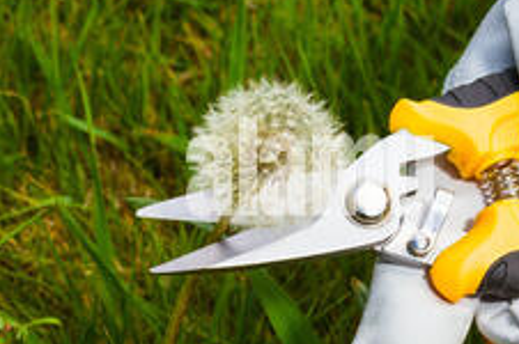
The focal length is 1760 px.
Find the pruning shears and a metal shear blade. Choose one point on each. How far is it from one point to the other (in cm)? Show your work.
Pruning shears: at (465, 198), depth ≈ 53.7 cm
Metal shear blade: at (324, 225), depth ≈ 52.3 cm
Gap across the image ≈ 4.4 cm
Depth gap = 53.7 - 52.3 = 1.4 cm
Total distance = √(gap across the image² + depth gap²) = √(4.4² + 1.4²) = 4.6 cm
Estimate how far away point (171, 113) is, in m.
0.703
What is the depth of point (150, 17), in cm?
72.7
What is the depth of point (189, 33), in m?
0.726
